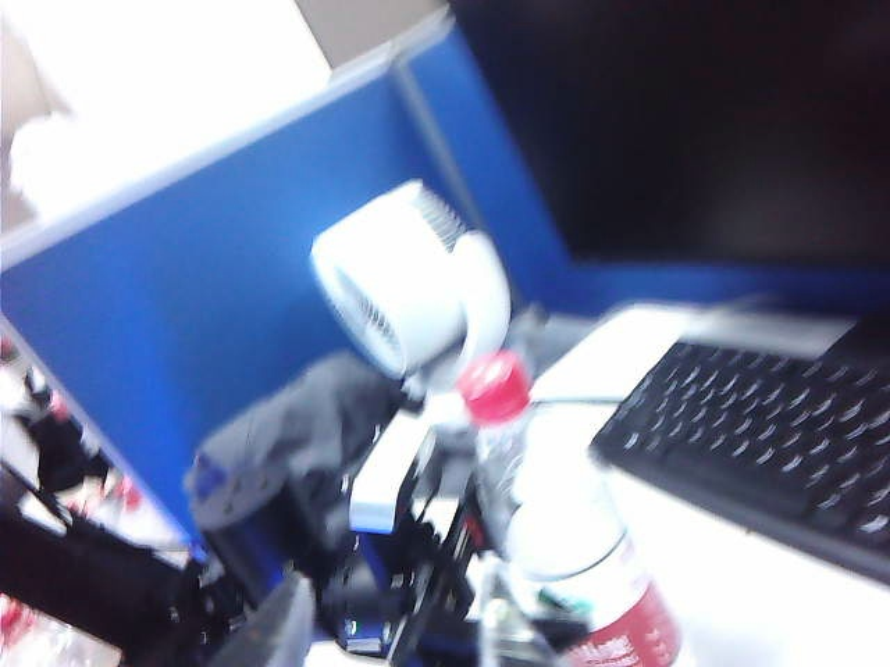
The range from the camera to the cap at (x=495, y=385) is 28.7 cm.
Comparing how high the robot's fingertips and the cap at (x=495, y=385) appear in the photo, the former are lower.
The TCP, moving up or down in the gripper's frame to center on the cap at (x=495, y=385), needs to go 8.9 cm down.
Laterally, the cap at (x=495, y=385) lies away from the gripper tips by 2.5 cm to the right.
